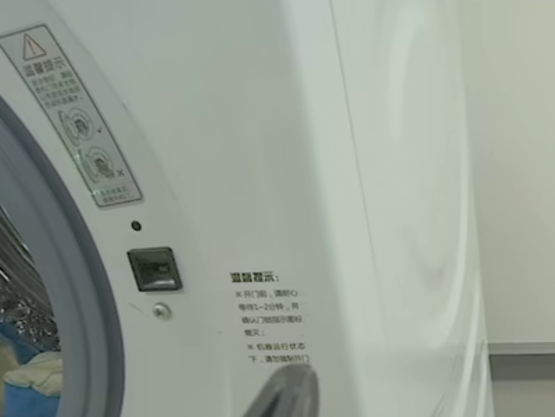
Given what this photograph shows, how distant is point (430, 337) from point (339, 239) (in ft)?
0.629

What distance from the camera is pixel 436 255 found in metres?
0.484

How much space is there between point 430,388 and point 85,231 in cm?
23.3

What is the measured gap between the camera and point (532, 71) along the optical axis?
0.890 meters

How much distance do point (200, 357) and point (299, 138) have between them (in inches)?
5.01

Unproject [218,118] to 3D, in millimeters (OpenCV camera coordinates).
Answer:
(-22, -32, 283)

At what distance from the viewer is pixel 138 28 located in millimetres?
285

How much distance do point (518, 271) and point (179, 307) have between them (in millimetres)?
737

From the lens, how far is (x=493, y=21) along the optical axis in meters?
0.893

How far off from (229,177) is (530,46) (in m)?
0.711

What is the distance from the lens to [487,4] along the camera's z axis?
2.922 feet

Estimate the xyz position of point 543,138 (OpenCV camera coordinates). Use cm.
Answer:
(34.6, -9.8, 90.5)

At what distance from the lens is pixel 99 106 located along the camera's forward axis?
31.7cm

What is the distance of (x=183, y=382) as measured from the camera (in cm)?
35.0

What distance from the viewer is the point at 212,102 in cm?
28.2

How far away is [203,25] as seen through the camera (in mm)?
277

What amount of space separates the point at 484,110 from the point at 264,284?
70.2cm

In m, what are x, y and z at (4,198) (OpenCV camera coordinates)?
(-0.119, -0.001, 0.340)
